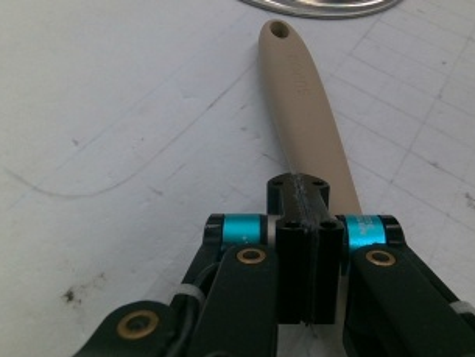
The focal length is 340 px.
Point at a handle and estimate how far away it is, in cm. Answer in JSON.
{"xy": [298, 86], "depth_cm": 12.4}
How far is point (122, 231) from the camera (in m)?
0.114
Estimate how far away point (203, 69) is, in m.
0.157
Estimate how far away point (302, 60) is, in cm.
14.0
